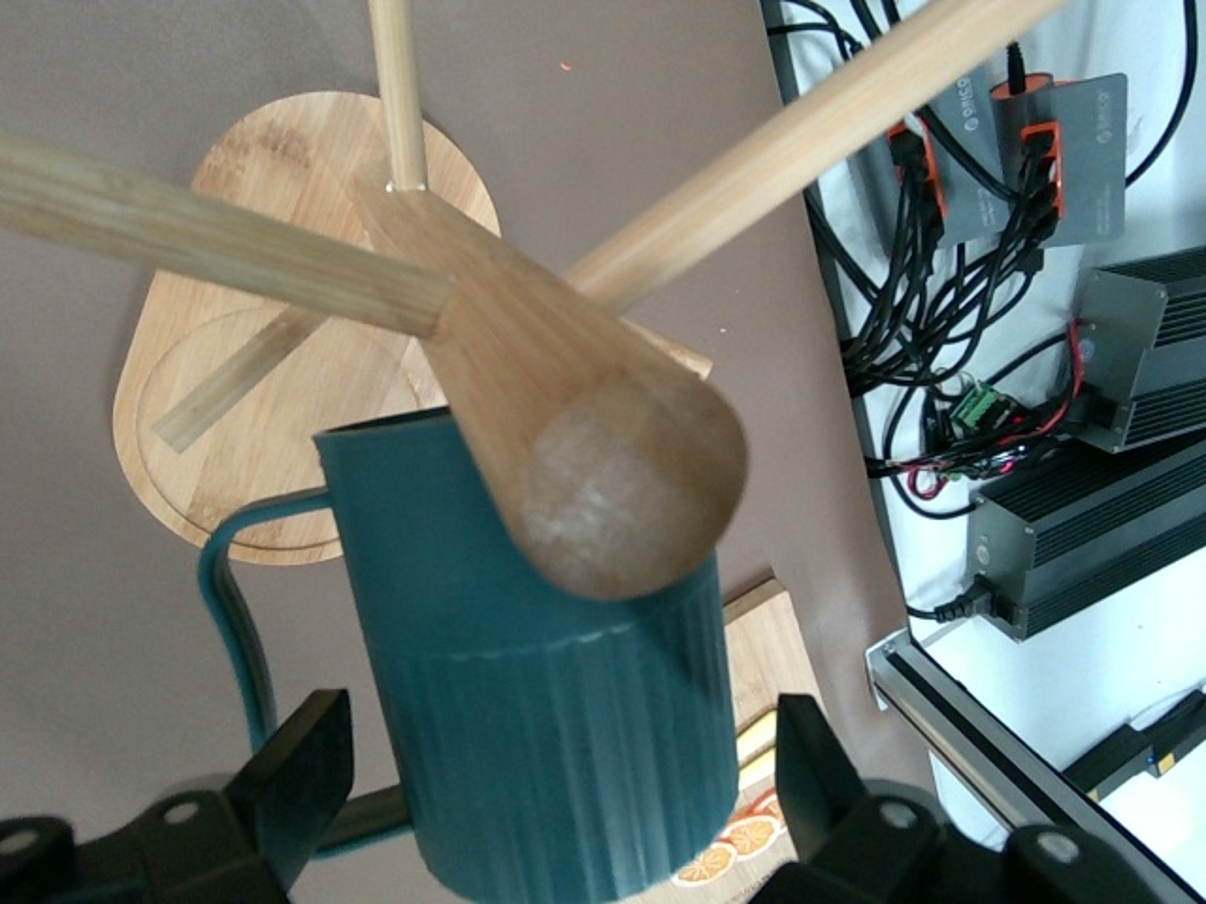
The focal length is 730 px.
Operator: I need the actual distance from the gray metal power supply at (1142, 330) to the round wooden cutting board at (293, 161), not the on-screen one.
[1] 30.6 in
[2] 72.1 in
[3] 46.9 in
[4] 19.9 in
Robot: [4] 19.9 in
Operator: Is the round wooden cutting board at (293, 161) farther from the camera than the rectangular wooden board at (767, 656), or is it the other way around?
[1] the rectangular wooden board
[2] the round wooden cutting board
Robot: [1] the rectangular wooden board
